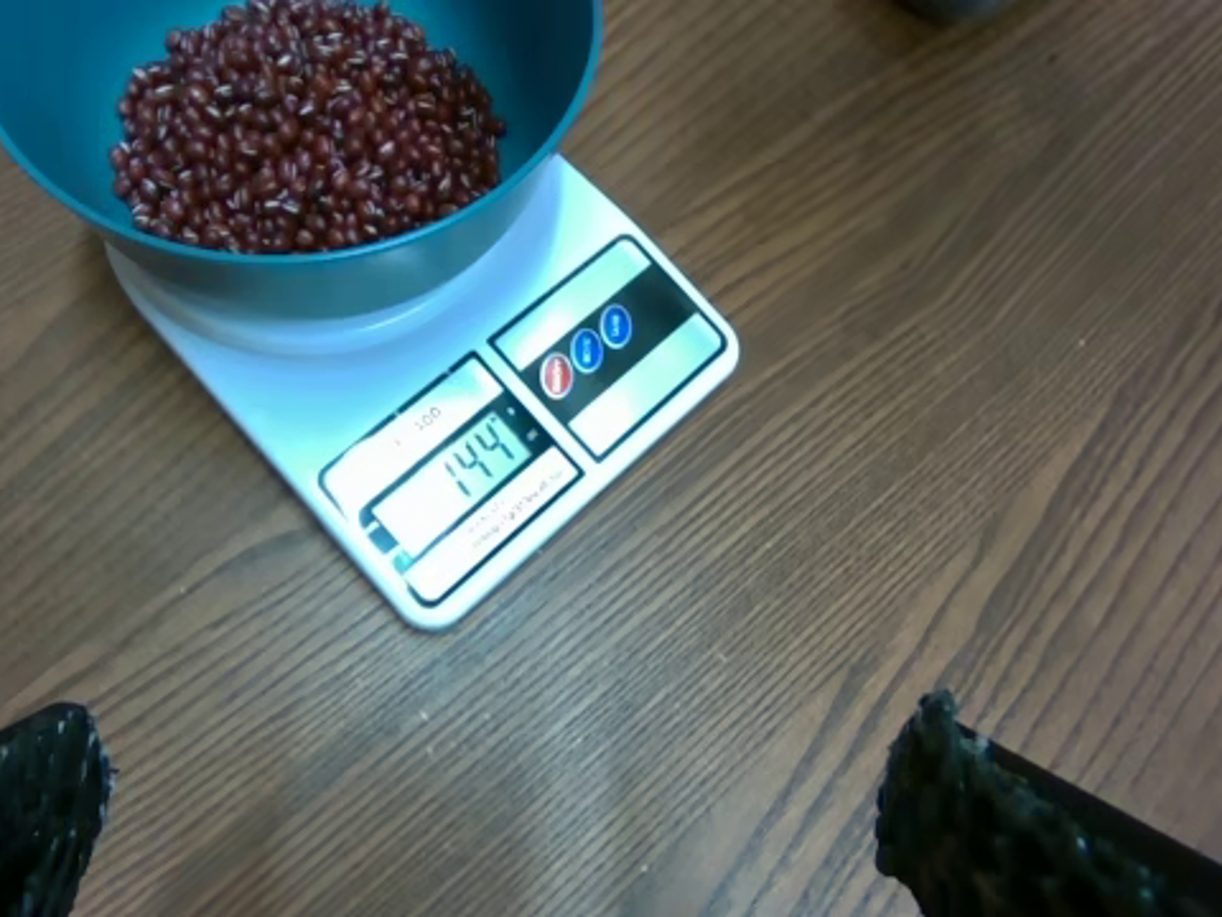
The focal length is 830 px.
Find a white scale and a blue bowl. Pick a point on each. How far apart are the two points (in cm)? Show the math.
White scale: at (451, 411), depth ≈ 27.1 cm
Blue bowl: at (57, 52), depth ≈ 24.3 cm
Offset across the image ≈ 15.6 cm
Depth offset = 27.1 − 24.3 = 2.8 cm
Distance = √(offset across the image² + depth offset²) = √(15.6² + 2.8²) = 15.8 cm
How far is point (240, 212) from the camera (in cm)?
24.8
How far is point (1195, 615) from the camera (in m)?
0.285
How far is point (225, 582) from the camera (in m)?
0.267
